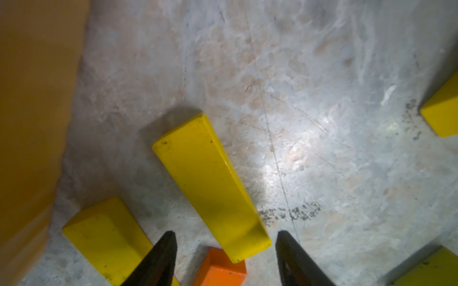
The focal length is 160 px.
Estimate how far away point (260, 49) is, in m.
0.082
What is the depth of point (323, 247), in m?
0.131
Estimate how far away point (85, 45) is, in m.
0.075
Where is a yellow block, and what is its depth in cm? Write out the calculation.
Pixel: (189, 151)
Endpoints: (192, 205), (238, 177)
Apparent size = sqrt((238 - 192)^2 + (205 - 177)^2) = 54 px
Actual size: about 3.0 cm
Depth = focal length * actual size / apparent size = 160 * 3.0 / 54 = 8.9 cm
